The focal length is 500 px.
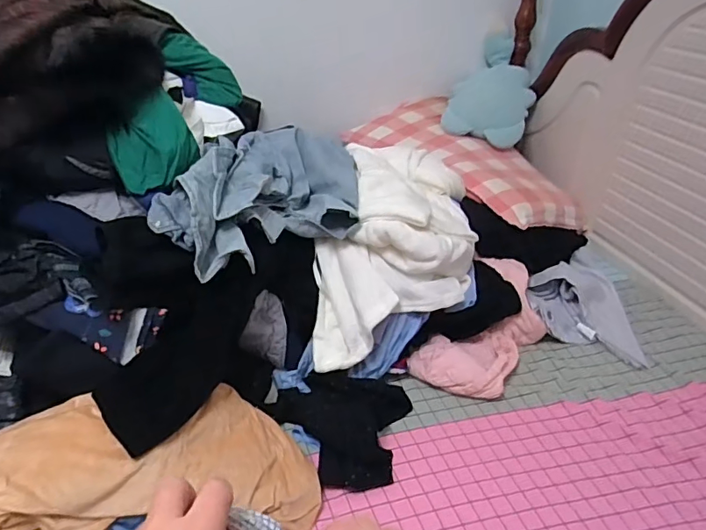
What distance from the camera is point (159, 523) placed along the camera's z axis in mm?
299

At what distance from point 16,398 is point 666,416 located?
1.15 meters

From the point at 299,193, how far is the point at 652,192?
961mm

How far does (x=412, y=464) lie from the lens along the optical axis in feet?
2.82

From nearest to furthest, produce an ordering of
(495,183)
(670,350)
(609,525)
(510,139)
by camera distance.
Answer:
(609,525), (670,350), (495,183), (510,139)

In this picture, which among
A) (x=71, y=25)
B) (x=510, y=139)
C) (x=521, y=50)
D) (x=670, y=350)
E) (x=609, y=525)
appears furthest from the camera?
(x=521, y=50)

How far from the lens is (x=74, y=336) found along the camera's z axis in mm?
745

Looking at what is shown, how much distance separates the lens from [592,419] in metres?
0.95

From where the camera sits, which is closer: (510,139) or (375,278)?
(375,278)

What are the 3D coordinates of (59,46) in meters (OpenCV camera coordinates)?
(-0.511, -0.379, 0.852)

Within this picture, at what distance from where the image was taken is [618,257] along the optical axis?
1.43 meters

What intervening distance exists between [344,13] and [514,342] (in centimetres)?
127.5

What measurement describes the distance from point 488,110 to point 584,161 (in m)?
0.34

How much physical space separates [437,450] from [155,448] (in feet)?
1.56

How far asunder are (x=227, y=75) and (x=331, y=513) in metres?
0.92

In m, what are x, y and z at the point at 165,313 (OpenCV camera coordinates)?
(-0.311, 0.081, 0.812)

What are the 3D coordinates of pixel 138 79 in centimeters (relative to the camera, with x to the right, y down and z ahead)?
(-35.1, -30.3, 80.3)

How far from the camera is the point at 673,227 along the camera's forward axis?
1.29 metres

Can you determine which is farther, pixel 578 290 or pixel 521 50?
pixel 521 50

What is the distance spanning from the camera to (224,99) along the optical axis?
111.8 cm

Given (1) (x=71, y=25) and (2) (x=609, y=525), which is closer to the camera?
(2) (x=609, y=525)

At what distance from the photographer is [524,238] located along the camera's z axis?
124.9 cm

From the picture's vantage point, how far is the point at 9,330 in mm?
815
